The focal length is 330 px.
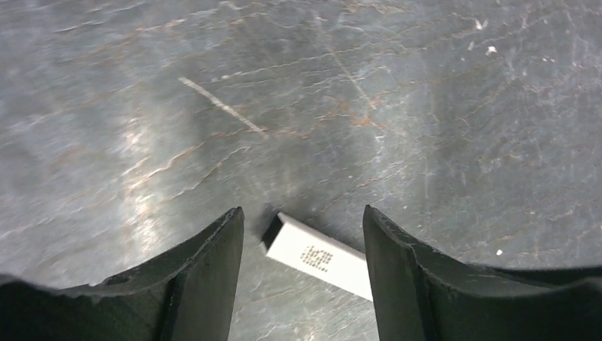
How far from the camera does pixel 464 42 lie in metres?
0.274

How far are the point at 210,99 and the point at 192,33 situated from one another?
0.043m

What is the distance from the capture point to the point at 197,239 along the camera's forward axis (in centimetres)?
10.5

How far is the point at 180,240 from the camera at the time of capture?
24.0 cm

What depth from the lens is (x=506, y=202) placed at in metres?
0.328

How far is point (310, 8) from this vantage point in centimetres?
23.2

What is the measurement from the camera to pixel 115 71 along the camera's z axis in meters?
0.206

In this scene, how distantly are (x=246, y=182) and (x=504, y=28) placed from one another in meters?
0.257

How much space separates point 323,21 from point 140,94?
13.4 cm

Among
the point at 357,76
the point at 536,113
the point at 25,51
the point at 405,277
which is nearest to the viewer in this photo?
the point at 405,277

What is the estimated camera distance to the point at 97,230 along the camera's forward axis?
8.77 inches

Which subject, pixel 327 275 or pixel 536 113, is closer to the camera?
pixel 327 275

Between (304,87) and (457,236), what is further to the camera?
(457,236)

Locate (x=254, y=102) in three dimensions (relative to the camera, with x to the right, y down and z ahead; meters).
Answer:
(-0.033, -0.048, 0.235)

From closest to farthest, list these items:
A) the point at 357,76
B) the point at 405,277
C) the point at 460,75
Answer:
the point at 405,277, the point at 357,76, the point at 460,75

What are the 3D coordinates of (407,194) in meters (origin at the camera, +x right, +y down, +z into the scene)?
(0.094, 0.021, 0.290)

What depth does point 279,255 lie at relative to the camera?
0.782 feet

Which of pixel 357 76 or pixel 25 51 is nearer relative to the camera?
pixel 25 51

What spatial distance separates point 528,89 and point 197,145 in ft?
0.987

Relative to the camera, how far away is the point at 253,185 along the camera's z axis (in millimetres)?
248

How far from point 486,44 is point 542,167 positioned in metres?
0.147

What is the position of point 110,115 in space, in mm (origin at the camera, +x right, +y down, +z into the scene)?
(-120, -35, 211)

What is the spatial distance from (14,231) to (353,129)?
238mm
